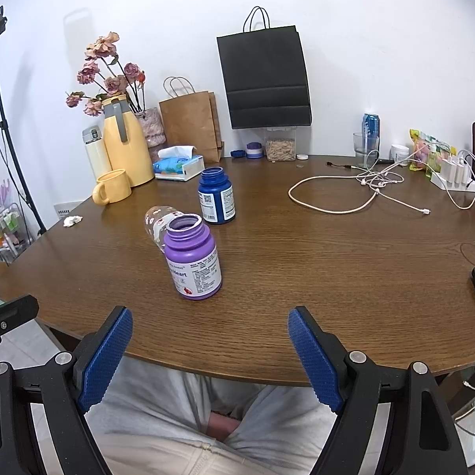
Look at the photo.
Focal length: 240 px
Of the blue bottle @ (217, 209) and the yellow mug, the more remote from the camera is the yellow mug.
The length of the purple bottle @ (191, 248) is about 4.1in.
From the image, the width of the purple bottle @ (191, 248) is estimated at 2.3in.
